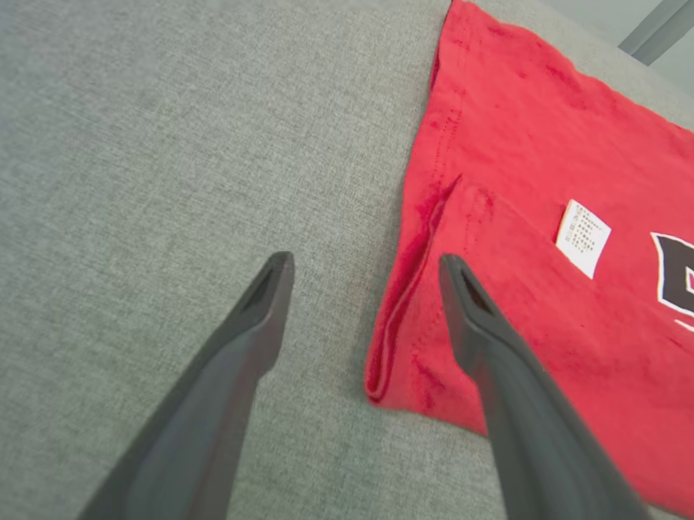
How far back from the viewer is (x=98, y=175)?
0.13m

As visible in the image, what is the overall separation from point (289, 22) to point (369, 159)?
9.1 centimetres

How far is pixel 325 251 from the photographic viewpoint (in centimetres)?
14.1

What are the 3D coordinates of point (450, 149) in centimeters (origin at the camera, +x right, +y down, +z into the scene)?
(5.0, -5.3, 17.4)

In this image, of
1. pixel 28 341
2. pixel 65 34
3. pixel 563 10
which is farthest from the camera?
pixel 563 10

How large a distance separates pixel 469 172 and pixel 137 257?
144 mm

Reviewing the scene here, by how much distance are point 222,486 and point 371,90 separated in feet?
0.56

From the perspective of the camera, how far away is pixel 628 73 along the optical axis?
28.8cm

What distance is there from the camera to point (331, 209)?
147 millimetres

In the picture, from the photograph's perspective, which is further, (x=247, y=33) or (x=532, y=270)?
(x=247, y=33)

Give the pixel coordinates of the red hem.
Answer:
[407, 316]

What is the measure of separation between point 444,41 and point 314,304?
0.17 meters

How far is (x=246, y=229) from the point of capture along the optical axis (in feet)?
0.45

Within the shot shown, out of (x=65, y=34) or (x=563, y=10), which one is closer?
(x=65, y=34)

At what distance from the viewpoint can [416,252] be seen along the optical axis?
5.61 inches

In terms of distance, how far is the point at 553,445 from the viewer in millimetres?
58

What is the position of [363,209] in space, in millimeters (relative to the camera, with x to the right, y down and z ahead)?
(7, -21, 151)

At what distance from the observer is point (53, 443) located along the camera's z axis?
106mm
